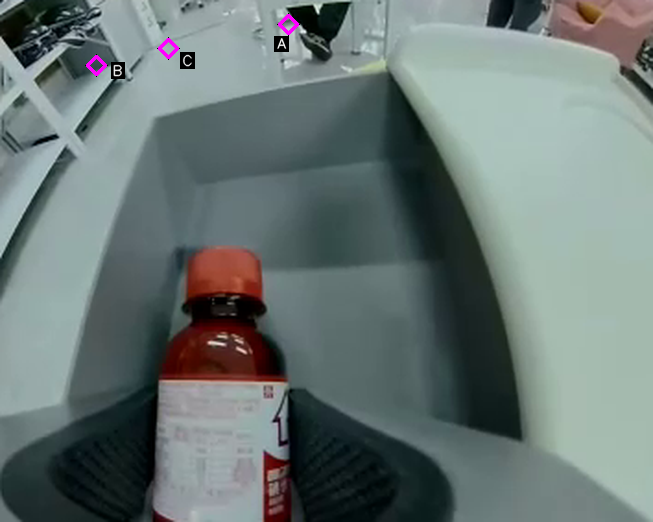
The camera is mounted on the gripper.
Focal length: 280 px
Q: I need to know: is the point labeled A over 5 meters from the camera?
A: no
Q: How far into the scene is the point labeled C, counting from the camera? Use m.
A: roughly 1.91 meters
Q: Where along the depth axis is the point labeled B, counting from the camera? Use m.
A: roughly 1.44 meters
